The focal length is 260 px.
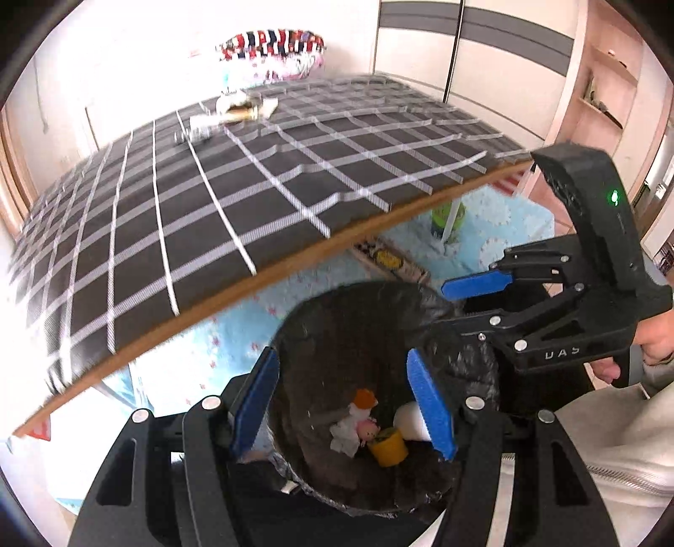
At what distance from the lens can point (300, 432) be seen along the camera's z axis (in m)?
0.25

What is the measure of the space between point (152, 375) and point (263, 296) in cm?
25.1

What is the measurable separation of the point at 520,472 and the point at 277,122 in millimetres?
360

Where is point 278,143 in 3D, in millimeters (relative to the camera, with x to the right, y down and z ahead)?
(-66, -145, 226)

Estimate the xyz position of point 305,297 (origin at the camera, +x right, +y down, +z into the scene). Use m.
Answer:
(-0.064, 0.017, 0.427)

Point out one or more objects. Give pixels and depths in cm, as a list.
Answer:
- black bag (319, 303): 24.0 cm
- orange cap (364, 396): 34.7 cm
- black checked table (210, 202): 17.0 cm

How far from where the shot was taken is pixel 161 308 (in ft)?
0.38

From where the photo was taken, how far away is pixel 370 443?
0.30 metres

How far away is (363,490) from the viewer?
0.19 meters

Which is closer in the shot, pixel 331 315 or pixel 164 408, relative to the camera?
pixel 331 315

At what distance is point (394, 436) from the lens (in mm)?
300

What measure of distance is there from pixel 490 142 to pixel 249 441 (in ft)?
1.38

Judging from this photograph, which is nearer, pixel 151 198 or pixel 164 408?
pixel 151 198

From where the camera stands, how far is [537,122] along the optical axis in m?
1.00

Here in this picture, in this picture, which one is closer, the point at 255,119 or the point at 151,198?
the point at 151,198

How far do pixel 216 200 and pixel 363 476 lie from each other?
1.033ft

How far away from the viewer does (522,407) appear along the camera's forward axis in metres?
0.21

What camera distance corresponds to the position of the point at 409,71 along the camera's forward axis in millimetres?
1505
